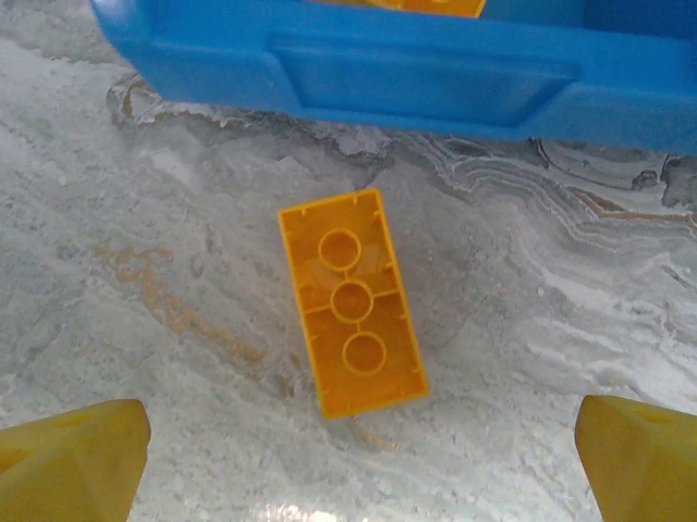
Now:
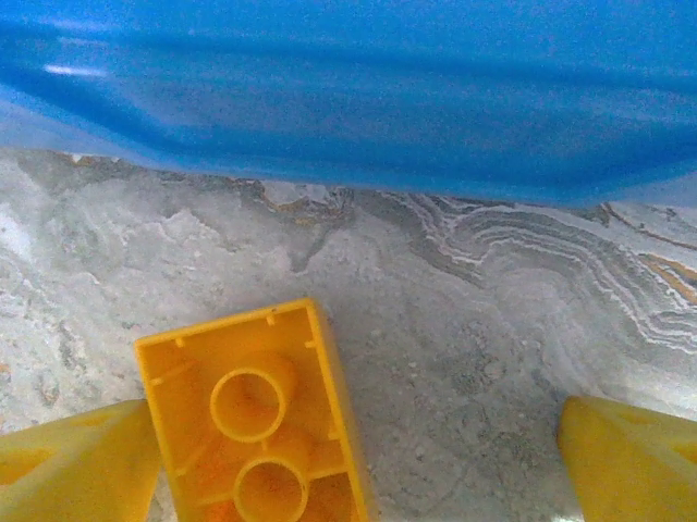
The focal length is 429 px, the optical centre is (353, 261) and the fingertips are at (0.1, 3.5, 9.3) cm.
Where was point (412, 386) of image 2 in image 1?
[429, 265]
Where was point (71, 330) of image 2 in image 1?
[213, 229]
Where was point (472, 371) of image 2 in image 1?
[467, 256]
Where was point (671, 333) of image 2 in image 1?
[589, 234]
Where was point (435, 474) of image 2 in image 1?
[445, 322]
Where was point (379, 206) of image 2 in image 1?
[409, 155]
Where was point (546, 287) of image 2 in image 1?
[511, 205]
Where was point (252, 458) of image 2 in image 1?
[339, 284]
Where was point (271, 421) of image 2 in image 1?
[352, 261]
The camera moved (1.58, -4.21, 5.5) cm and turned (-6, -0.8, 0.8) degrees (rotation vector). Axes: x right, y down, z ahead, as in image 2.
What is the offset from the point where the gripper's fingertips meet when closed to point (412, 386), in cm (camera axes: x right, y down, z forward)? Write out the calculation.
Match in image 1: (429, 265)
Lens distortion: small
Without the rotation = (429, 265) rotated by (6, 0.8, -0.8) degrees = (435, 219)
Parallax in y = 219 - 386 = -167 px
Pixels from centre = 219 - 261 = -42 px
Depth = (focal length * move down - pixels from centre * move ahead) / parallax = (429 * (-4.21) - (-42) * 5.5) / (-167) = (-1806.09 - (-231)) / (-167) = -1575.09 / (-167) = 9.4 cm
Right of the camera = (x - centre x) * depth / focal length = (412 - 353) * 9.4 / 429 = 1.3 cm
Down from the camera = (y - centre y) * depth / focal length = (386 - 261) * 9.4 / 429 = 2.7 cm
From the fingertips = (right, down, depth) - fingertips = (1.3, 2.7, 9.4) - (0.1, 3.5, 9.3) = (1.2, -0.8, 0.1) cm
Is that point where the fingertips would close? yes
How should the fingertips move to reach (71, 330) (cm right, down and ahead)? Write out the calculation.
Match in image 1: (213, 229)
Lens distortion: small
Without the rotation = (213, 229) rotated by (6, 0.8, -0.8) degrees = (217, 185)
Parallax in x = 217 - 71 = 146 px
Pixels from centre = 217 - 353 = -136 px
Depth = (focal length * move right - pixels from centre * move ahead) / parallax = (429 * 1.58 - (-136) * 5.5) / 146 = (677.82 - (-748)) / 146 = 1425.82 / 146 = 9.8 cm
Right of the camera = (x - centre x) * depth / focal length = (71 - 353) * 9.8 / 429 = -6.4 cm
Down from the camera = (y - centre y) * depth / focal length = (330 - 261) * 9.8 / 429 = 1.6 cm
From the fingertips = (right, down, depth) - fingertips = (-6.4, 1.6, 9.8) - (0.1, 3.5, 9.3) = (-6.5, -1.9, 0.5) cm
Is that point where the fingertips would close? no
